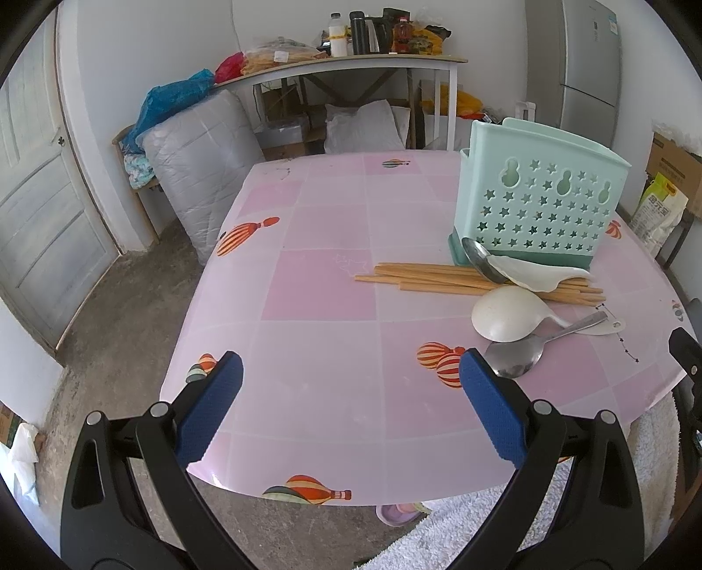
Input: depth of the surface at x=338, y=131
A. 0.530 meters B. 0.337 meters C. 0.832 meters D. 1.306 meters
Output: D
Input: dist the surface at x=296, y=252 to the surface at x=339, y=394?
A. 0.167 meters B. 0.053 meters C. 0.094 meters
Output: A
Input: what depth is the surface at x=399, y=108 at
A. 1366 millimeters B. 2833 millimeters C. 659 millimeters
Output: A
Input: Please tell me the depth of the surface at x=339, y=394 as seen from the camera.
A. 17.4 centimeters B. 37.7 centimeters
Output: A
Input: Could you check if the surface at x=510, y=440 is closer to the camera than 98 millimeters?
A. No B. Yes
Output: B
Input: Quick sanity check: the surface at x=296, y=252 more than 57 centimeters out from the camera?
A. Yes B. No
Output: B
